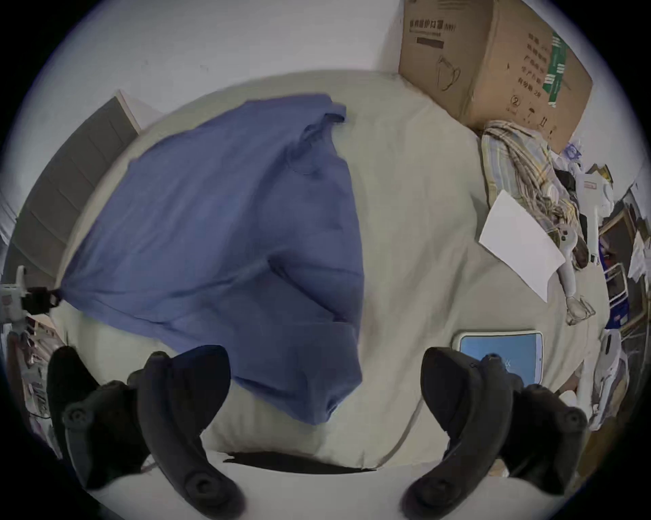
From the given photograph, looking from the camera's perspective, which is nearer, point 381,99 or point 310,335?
point 310,335

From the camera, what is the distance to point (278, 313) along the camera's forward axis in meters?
0.193

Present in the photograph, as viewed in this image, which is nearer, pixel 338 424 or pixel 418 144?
pixel 338 424

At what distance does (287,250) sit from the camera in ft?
0.636

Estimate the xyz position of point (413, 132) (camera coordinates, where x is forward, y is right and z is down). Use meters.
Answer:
(0.284, 0.165, -0.240)

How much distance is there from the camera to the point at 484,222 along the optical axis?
195mm

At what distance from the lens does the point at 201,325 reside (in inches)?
7.51

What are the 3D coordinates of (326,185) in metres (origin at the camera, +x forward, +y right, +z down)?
(0.219, 0.001, -0.089)

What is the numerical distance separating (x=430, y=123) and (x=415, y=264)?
356 millimetres

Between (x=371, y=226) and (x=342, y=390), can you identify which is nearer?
(x=342, y=390)

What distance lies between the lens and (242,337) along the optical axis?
18.2 cm

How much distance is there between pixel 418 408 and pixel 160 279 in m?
0.342

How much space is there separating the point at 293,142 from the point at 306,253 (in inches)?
7.53

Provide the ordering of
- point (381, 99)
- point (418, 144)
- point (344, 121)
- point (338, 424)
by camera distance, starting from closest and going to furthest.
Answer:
point (338, 424) < point (418, 144) < point (344, 121) < point (381, 99)

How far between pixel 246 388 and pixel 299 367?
0.171 ft

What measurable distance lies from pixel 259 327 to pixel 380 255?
0.472 ft

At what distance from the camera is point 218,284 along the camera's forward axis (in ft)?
0.701

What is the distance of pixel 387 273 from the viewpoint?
175 mm

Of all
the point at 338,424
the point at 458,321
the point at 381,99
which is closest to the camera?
the point at 338,424

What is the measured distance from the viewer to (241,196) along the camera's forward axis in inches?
8.76

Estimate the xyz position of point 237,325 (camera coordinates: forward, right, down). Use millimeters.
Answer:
(189, -97, 72)

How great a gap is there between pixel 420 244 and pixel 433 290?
5.1 cm

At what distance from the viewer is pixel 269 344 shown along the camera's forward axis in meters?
0.166
